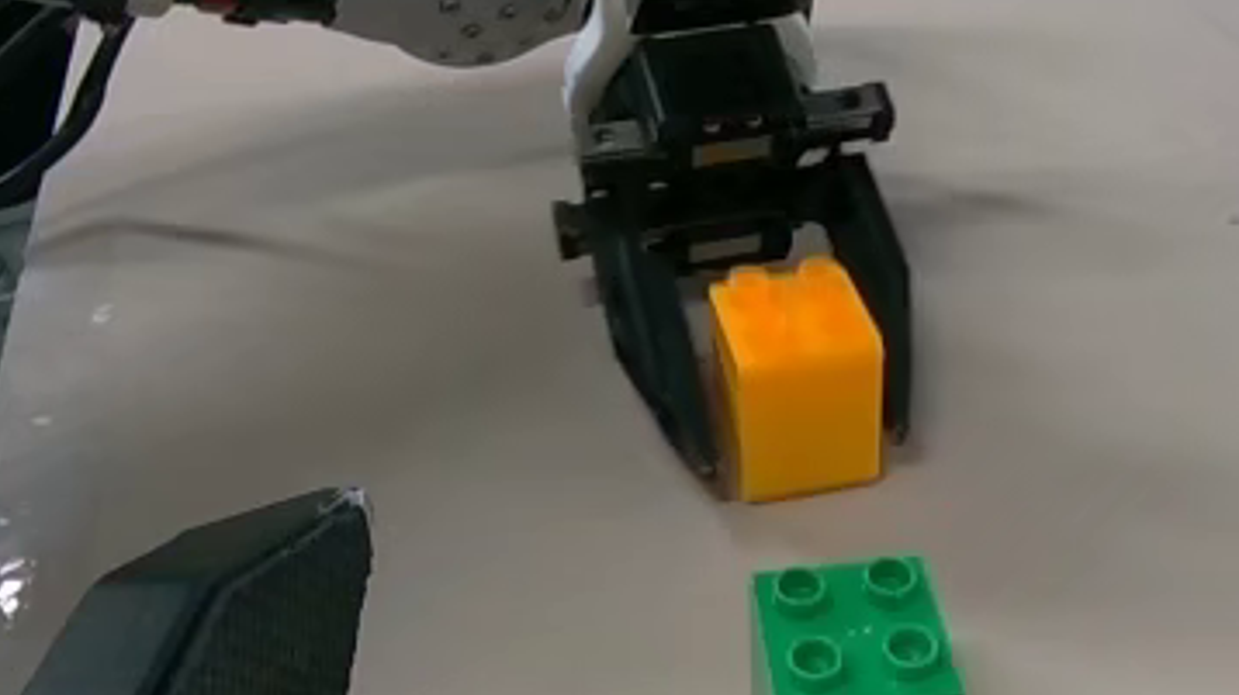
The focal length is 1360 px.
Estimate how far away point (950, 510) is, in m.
0.31
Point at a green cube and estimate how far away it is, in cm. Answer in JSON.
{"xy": [856, 686], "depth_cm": 22.2}
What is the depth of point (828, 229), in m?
0.34
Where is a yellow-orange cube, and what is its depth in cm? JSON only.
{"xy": [794, 337], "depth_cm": 29.2}
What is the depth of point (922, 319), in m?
0.36
